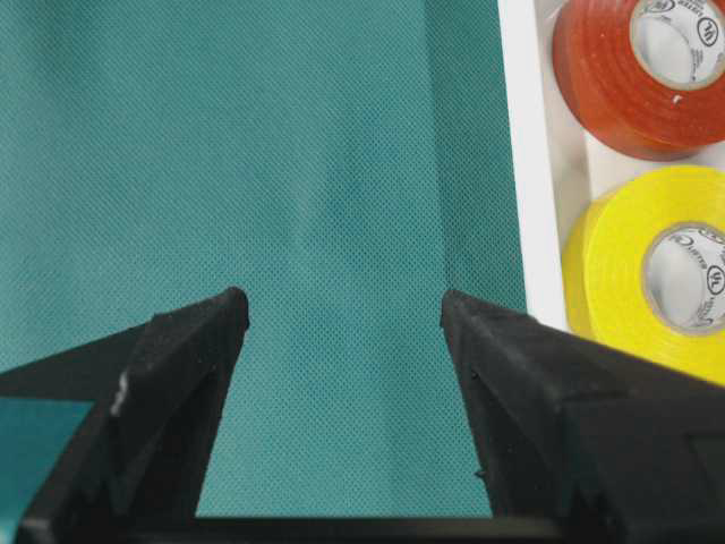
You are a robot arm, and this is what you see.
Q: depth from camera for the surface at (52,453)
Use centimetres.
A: 7.8
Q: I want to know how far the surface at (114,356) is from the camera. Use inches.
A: 4.1
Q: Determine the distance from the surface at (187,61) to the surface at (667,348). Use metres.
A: 0.179
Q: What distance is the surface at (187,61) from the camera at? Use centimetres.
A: 24.0
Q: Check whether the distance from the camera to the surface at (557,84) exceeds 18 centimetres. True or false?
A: True
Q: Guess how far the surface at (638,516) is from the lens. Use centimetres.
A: 7.8
